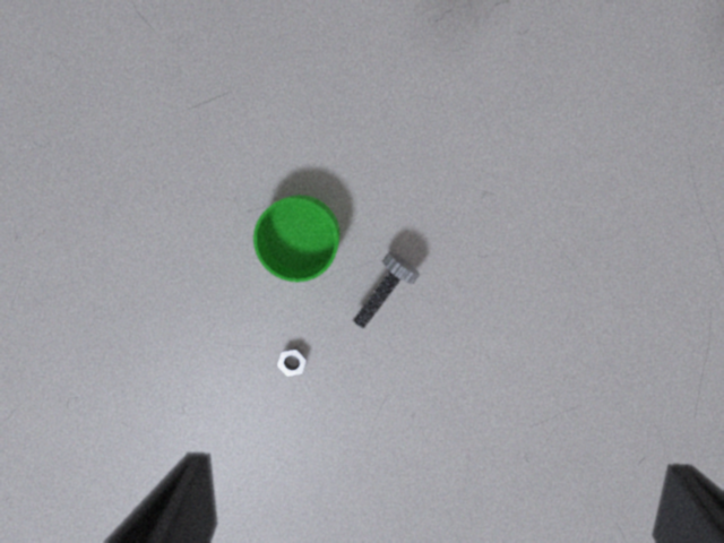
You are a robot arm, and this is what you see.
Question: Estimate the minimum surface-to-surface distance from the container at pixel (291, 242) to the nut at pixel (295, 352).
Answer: 1.2 in

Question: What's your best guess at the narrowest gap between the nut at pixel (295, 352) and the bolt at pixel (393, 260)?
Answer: 1.0 in

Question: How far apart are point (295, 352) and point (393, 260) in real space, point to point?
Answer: 2.1 in

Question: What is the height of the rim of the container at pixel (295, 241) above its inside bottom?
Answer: 0.4 in

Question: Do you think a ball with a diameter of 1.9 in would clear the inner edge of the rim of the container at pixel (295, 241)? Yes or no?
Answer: no

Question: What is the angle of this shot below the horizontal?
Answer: 75°

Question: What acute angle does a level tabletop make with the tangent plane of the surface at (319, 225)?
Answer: 0°

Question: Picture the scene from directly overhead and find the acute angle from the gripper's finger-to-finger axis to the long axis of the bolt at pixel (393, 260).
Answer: 55°

